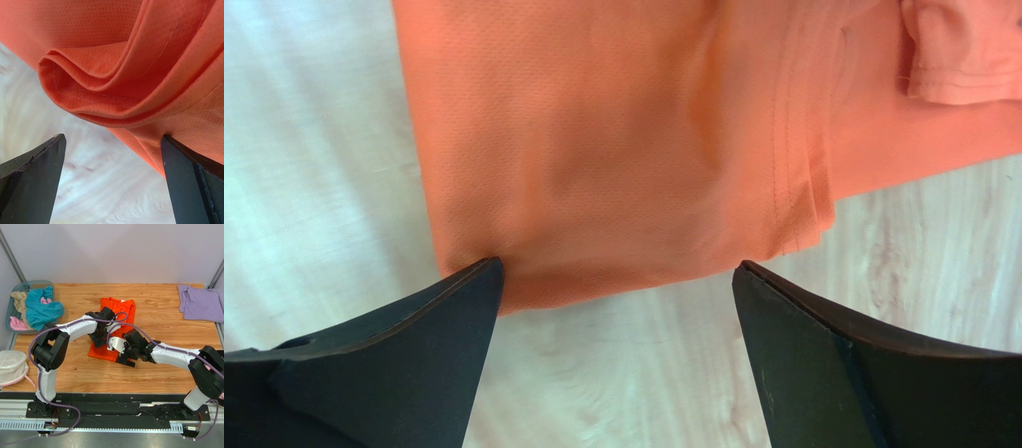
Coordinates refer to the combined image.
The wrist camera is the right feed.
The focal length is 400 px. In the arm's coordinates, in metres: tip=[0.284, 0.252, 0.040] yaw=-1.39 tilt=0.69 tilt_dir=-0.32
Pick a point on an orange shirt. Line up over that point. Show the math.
Orange shirt: at (599, 140)
Going straight down, the gripper lands at: (600, 253)
Gap right in the image ≈ -0.001 m
Gap up in the image ≈ 0.046 m
Image right, in the arm's axes = (cos(yaw), sin(yaw)) = (cos(-1.39), sin(-1.39)) = (0.180, -0.984)
Image up, in the arm's axes = (-sin(yaw), cos(yaw)) = (0.984, 0.180)
Move = gap right * image right + gap up * image up = -0.001 * (0.180, -0.984) + 0.046 * (0.984, 0.180) = (0.045, 0.009) m
New position = tip + move = (0.284, 0.252) + (0.045, 0.009) = (0.329, 0.261) m
Distance to move = sqrt(0.045^2 + 0.009^2) = 0.046 m
Lined up already (within 0.02 m)? 0.046 >= 0.02, so no
